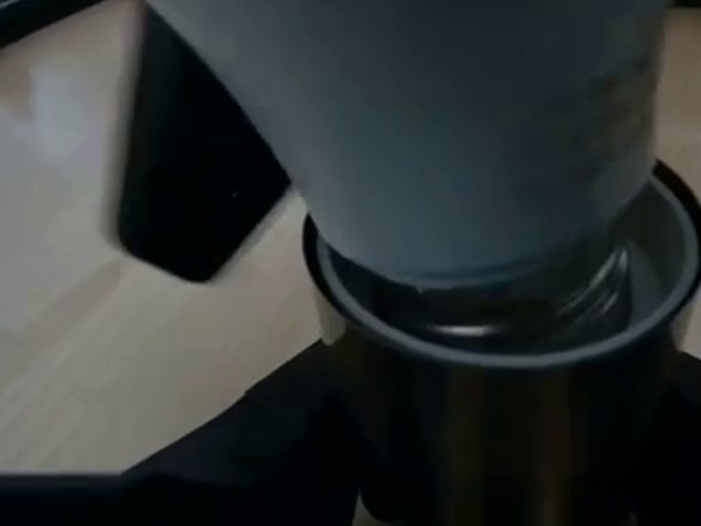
Operator: Need to align with the lightbulb at (444, 65): what's my horizontal and vertical correction in cm? Number only. Use signs: + is right and up.
Robot: -0.9, 5.2
Operator: Check the distance from my fingertips to the socket at (506, 303). Give it in cm. Number only.
Robot: 5.0
